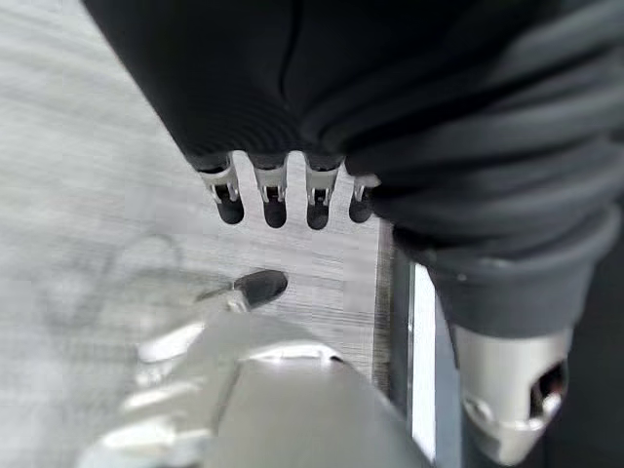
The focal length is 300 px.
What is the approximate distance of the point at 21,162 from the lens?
1.637ft

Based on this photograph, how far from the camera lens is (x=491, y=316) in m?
0.062

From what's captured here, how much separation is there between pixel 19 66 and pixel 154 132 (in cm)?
23.0

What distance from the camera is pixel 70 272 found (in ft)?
1.666

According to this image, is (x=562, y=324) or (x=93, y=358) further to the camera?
(x=93, y=358)

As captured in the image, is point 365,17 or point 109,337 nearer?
point 365,17

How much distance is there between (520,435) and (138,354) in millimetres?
601

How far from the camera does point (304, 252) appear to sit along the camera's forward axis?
0.666m

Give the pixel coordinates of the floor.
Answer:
[98, 196]

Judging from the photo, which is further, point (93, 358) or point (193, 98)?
point (93, 358)

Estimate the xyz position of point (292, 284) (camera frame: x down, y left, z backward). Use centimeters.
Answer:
(6.9, 5.8, -64.7)

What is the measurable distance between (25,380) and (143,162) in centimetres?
40.2

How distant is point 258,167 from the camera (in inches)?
5.60

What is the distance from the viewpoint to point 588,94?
0.126ft

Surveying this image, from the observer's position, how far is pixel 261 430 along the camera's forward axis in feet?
0.360

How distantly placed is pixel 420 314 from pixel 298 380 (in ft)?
1.622

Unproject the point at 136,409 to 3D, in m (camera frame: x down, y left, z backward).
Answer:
(0.086, 0.100, -0.167)

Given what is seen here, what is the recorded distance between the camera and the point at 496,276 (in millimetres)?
57
